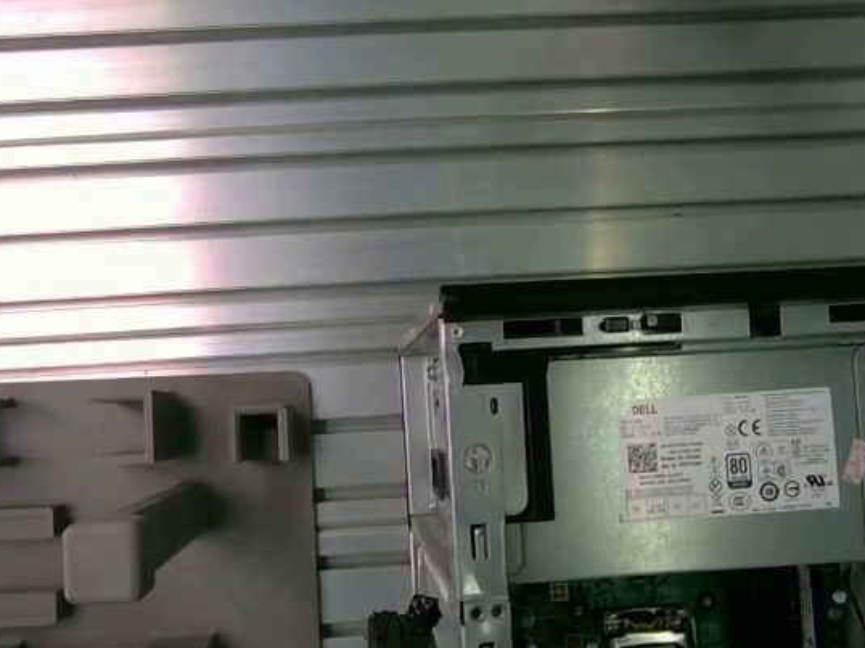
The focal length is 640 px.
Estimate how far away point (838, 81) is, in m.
0.387
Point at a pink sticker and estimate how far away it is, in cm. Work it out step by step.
Location: (860, 454)
Opposite edges: (851, 483), (863, 441)
Span in the image = sqrt((863 - 851)^2 + (483 - 441)^2) = 44 px
Real span: about 1.5 cm
Distance = focal length * real span / span in the image = 640 * 1.5 / 44 = 21.8 cm
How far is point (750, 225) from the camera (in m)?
0.383
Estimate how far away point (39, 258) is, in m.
0.376
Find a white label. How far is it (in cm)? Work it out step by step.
Location: (721, 455)
Opposite edges: (624, 462), (834, 448)
Span in the image = sqrt((834 - 624)^2 + (462 - 448)^2) = 210 px
Real span: about 7.5 cm
Distance = focal length * real span / span in the image = 640 * 7.5 / 210 = 22.9 cm
